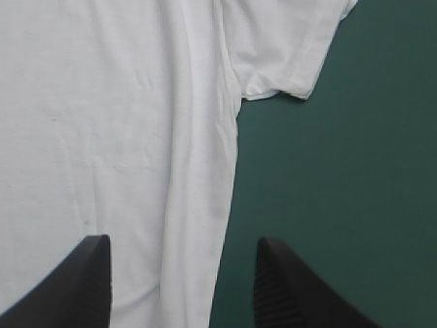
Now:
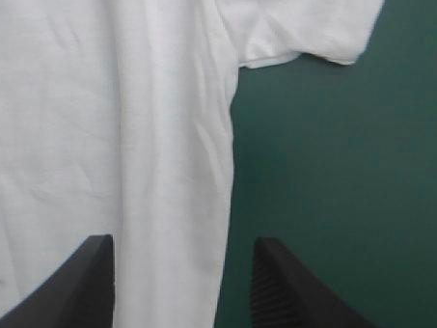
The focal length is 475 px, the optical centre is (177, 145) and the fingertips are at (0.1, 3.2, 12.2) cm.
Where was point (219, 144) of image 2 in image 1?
[229, 136]
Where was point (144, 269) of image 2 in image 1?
[179, 215]
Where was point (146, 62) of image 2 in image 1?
[189, 91]
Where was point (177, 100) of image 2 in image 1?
[205, 115]
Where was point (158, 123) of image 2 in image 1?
[194, 129]
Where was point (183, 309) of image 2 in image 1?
[203, 241]
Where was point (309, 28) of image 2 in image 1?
[281, 78]
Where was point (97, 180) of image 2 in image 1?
[154, 161]
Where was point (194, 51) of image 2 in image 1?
[217, 86]
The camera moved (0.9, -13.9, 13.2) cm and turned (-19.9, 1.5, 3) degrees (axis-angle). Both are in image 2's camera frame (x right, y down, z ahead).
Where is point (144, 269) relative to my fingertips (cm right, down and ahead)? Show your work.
Same point in image 1: (179, 215)
Lens distortion: small
Corrected for the turn = (179, 215) rotated by (19.9, -1.5, -3) degrees = (166, 48)
Disparity in y = 48 - 269 = -221 px
Pixels from centre = 48 - 145 = -97 px
Depth = (focal length · move down - pixels from centre · move ahead) / disparity = (475 · (-13.9) - (-97) · 13.2) / (-221) = (-6602.5 - (-1280.4)) / (-221) = -5322.1 / (-221) = 24.1 cm
Right of the camera = (x - centre x) · depth / focal length = (144 - 177) · 24.1 / 475 = -1.7 cm
Down from the camera = (y - centre y) · depth / focal length = (269 - 145) · 24.1 / 475 = 6.3 cm
From the fingertips = (right, down, depth) - fingertips = (-1.7, 6.3, 24.1) - (0.1, 3.2, 12.2) = (-1.8, 3.1, 11.9) cm
Would closing now pinch that exact spot? no
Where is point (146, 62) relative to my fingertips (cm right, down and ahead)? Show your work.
Same point in image 1: (189, 91)
Lens distortion: small
Corrected for the turn = (189, 91) rotated by (19.9, -1.5, -3) degrees = (169, -91)
Disparity in y = -91 - 62 = -153 px
Pixels from centre = -91 - 145 = -236 px
Depth = (focal length · move down - pixels from centre · move ahead) / disparity = (475 · (-13.9) - (-236) · 13.2) / (-153) = (-6602.5 - (-3115.2)) / (-153) = -3487.3 / (-153) = 22.8 cm
Right of the camera = (x - centre x) · depth / focal length = (146 - 177) · 22.8 / 475 = -1.5 cm
Down from the camera = (y - centre y) · depth / focal length = (62 - 145) · 22.8 / 475 = -4.0 cm
From the fingertips = (right, down, depth) - fingertips = (-1.5, -4.0, 22.8) - (0.1, 3.2, 12.2) = (-1.6, -7.2, 10.6) cm
Would closing now pinch that exact spot? no
